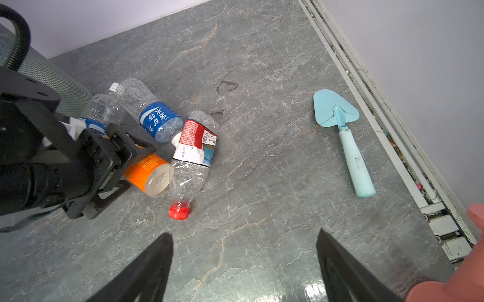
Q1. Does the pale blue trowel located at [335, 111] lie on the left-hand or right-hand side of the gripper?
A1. right

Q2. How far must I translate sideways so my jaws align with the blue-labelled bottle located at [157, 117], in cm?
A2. left 15.4

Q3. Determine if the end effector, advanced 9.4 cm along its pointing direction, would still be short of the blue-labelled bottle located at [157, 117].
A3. Yep

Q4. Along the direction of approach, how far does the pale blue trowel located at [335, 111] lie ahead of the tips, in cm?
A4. 22.1

